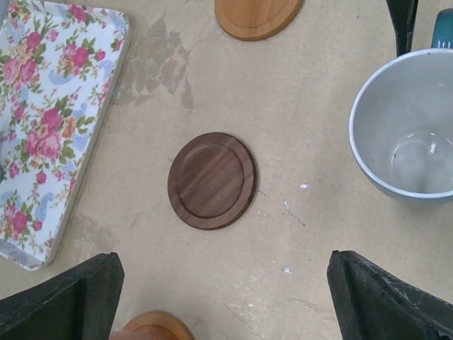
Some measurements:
Question: If the gripper wants to steer clear of the light blue cup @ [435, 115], which way should it move laterally?
a) right
b) left
Answer: b

Question: Please say whether the dark coaster @ [213, 175] appears left or right of the light blue cup in the photo.
a) right
b) left
Answer: b

Question: with the dark coaster @ [213, 175] as reference, is the light blue cup up or down in the image
a) down
b) up
Answer: b

